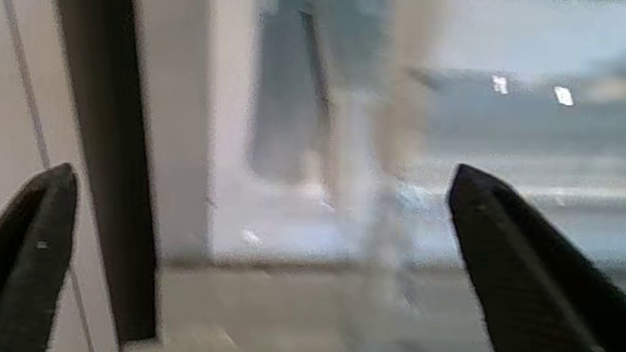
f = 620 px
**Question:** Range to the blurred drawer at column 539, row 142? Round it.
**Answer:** The camera is 29 cm from the blurred drawer at column 539, row 142.

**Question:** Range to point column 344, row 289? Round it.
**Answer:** The camera is 30 cm from point column 344, row 289.

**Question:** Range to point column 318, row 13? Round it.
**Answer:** The camera is 23 cm from point column 318, row 13.

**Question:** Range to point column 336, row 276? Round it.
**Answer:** The camera is 30 cm from point column 336, row 276.

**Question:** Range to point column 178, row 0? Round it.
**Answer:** The camera is 22 cm from point column 178, row 0.

